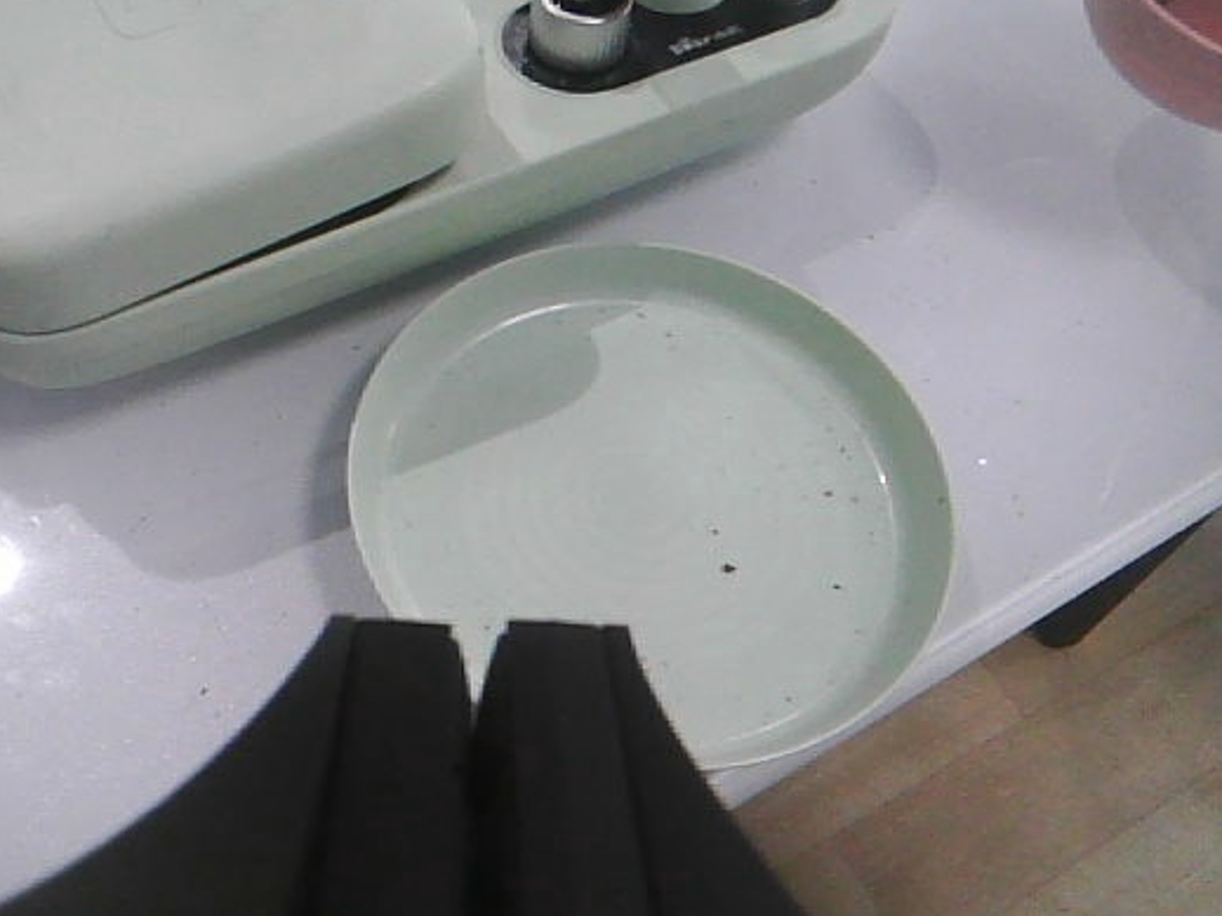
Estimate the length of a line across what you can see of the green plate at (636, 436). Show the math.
True size: about 18.3 cm
Edges: (371, 380), (940, 600)
Apparent size = sqrt((940 - 371)^2 + (600 - 380)^2) = 610 px
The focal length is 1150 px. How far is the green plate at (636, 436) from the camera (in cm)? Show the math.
Distance = focal length * true size / apparent size = 1150 * 18.3 / 610 = 34.5 cm
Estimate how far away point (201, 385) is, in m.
0.385
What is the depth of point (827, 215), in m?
0.444
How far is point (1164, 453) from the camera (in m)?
0.394
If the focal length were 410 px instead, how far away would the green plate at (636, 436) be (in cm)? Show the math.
Distance = focal length * true size / apparent size = 410 * 18.3 / 610 = 12.3 cm
